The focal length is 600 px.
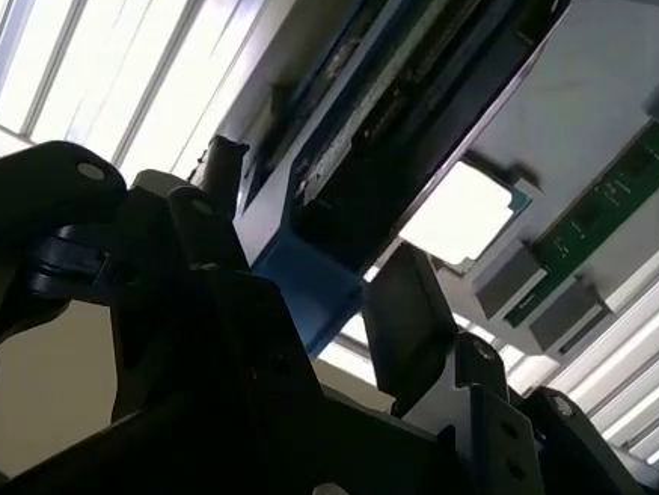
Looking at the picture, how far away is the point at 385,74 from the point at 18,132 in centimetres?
21.6

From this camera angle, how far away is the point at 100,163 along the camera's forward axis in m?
0.105

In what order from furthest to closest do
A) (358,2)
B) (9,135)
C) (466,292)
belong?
(466,292) > (9,135) > (358,2)

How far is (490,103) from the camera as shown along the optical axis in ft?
0.341

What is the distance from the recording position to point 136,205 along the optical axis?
0.112 metres

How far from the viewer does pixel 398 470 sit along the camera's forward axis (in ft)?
0.277

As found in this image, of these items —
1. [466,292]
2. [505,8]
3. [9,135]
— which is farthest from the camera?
[466,292]

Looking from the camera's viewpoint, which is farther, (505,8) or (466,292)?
(466,292)

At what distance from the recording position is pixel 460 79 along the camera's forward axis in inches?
3.99

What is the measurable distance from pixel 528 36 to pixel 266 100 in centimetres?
16.4

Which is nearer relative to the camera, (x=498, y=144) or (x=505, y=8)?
(x=505, y=8)

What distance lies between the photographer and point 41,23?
0.238 meters

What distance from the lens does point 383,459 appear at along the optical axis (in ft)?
0.277

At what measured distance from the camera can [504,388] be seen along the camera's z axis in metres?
0.117

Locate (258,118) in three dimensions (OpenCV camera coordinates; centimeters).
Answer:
(-3.0, -5.4, 24.9)

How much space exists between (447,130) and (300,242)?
0.108 ft

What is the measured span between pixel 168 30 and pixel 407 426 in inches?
7.98

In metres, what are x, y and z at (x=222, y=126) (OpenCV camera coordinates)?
(-0.047, -0.053, 0.258)

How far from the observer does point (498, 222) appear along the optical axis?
0.899 ft

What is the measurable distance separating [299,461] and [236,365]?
0.051 feet

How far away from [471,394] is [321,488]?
0.136 feet

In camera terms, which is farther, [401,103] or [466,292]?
[466,292]

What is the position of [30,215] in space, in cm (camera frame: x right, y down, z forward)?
(-4.4, -0.5, 8.5)
